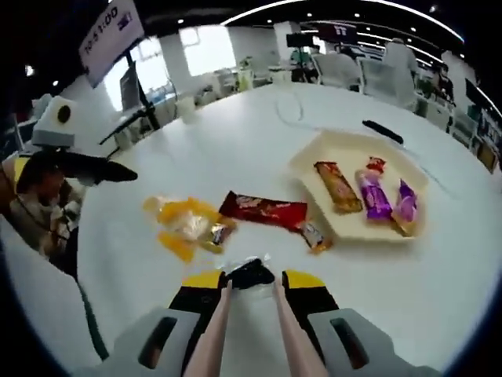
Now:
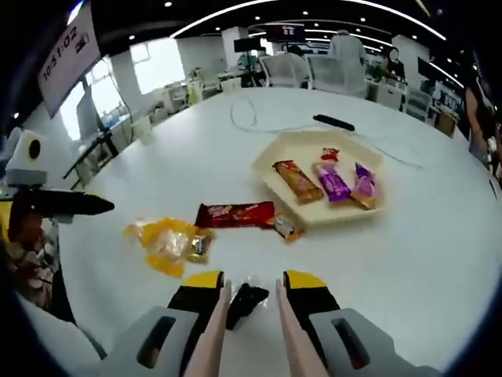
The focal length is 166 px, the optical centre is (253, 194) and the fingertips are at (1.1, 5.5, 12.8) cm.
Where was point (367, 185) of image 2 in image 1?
[409, 207]
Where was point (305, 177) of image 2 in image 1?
[347, 184]
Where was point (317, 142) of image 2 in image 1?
[364, 148]
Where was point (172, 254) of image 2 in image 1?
[187, 237]
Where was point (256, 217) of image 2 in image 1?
[285, 217]
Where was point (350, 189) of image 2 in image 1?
[391, 208]
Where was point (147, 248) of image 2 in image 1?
[162, 224]
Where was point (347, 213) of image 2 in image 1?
[384, 234]
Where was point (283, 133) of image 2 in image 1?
[328, 131]
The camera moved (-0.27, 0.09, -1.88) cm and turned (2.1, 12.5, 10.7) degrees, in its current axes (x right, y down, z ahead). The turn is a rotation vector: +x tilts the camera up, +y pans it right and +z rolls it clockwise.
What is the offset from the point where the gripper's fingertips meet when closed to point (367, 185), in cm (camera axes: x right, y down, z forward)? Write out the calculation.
In image 1: (409, 207)
Lens distortion: too large to triangulate
Depth by eye: about 18.4 cm
Right of the camera: about 15.1 cm
Down from the camera: about -1.2 cm
Offset = (right, down, depth) - fingertips = (15.1, -1.2, 18.4) - (1.1, 5.5, 12.8) = (14.0, -6.7, 5.6) cm
Would the fingertips close on that exact spot? no
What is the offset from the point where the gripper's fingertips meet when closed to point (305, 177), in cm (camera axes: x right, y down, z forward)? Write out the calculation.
In image 1: (347, 184)
Lens distortion: too large to triangulate
Depth by eye: about 21.8 cm
Right of the camera: about 7.0 cm
Down from the camera: about -2.4 cm
Offset = (right, down, depth) - fingertips = (7.0, -2.4, 21.8) - (1.1, 5.5, 12.8) = (5.9, -7.9, 9.0) cm
Would the fingertips close on that exact spot? no
